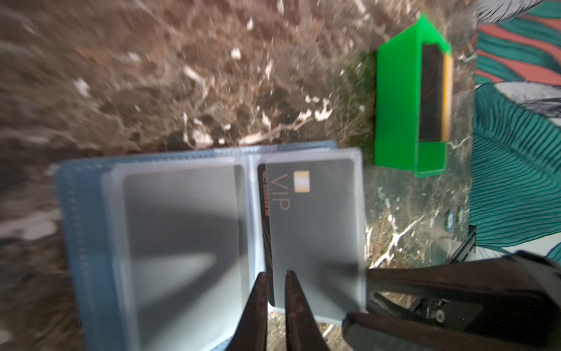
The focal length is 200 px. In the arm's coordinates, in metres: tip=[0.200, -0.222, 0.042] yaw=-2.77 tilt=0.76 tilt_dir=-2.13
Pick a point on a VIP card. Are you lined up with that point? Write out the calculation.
VIP card: pixel (316, 218)
Where the gripper would land if it went straight down: (244, 260)
Gap right in the image: about 0.028 m
Gap up in the image: about 0.025 m
Image right, in the arm's axes = (cos(yaw), sin(yaw)) = (cos(-2.77), sin(-2.77)) = (-0.932, -0.363)
Image up, in the arm's axes = (-sin(yaw), cos(yaw)) = (0.363, -0.932)
Move = gap right * image right + gap up * image up = 0.028 * (-0.932, -0.363) + 0.025 * (0.363, -0.932) = (-0.017, -0.033) m
New position = tip + move = (0.200, -0.222) + (-0.017, -0.033) = (0.183, -0.255) m
Distance to move = sqrt((-0.017)^2 + (-0.033)^2) = 0.037 m
Lined up (within 0.02 m)? 0.037 >= 0.02, so no
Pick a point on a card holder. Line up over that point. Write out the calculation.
Card holder: pixel (91, 243)
Where the gripper would land if it went straight down: (244, 260)
Gap right in the image: about -0.067 m
Gap up in the image: about 0.025 m
Image right, in the arm's axes = (cos(yaw), sin(yaw)) = (cos(-2.77), sin(-2.77)) = (-0.932, -0.363)
Image up, in the arm's axes = (-sin(yaw), cos(yaw)) = (0.363, -0.932)
Move = gap right * image right + gap up * image up = -0.067 * (-0.932, -0.363) + 0.025 * (0.363, -0.932) = (0.072, 0.001) m
New position = tip + move = (0.200, -0.222) + (0.072, 0.001) = (0.272, -0.221) m
Distance to move = sqrt(0.072^2 + 0.001^2) = 0.072 m
Already lined up (within 0.02 m)? 0.072 >= 0.02, so no
